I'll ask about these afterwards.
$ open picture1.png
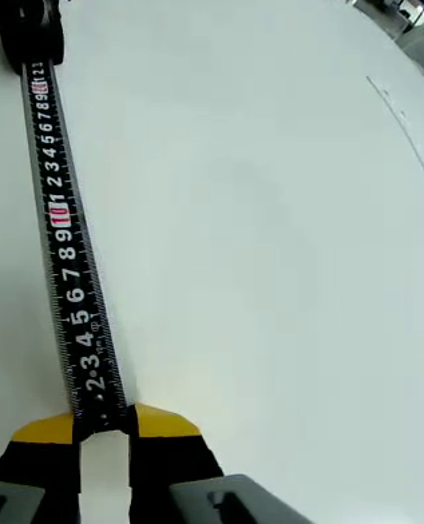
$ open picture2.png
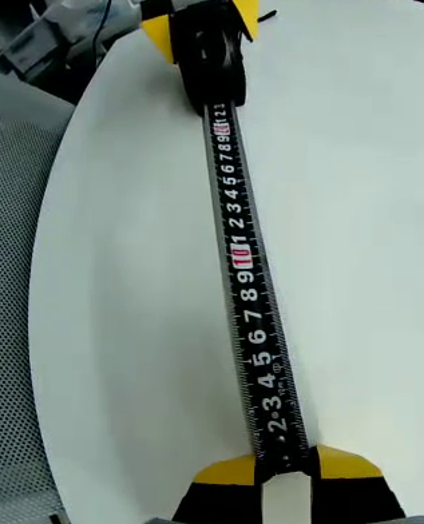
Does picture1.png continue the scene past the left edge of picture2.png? no
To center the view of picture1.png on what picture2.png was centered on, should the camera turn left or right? left
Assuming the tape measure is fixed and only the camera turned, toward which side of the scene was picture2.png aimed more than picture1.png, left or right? left
